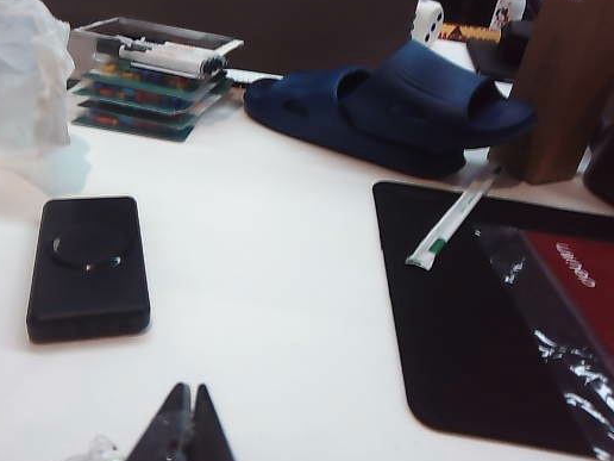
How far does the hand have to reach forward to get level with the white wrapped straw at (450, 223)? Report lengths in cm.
31.6
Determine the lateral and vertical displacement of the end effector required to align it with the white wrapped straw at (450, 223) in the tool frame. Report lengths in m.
0.181 right, 0.189 down
